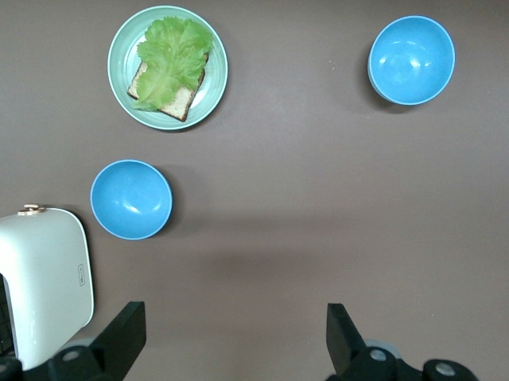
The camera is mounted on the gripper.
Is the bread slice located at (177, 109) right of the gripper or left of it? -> left
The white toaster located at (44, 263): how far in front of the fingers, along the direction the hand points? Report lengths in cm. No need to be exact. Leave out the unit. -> 28
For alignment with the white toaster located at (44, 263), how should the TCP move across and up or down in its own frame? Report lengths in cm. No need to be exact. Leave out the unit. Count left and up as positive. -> [30, -7]
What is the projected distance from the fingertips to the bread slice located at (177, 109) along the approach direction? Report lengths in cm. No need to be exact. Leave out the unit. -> 37
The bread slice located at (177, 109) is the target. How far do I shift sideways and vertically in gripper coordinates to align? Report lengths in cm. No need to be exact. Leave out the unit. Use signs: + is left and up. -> [12, 17]
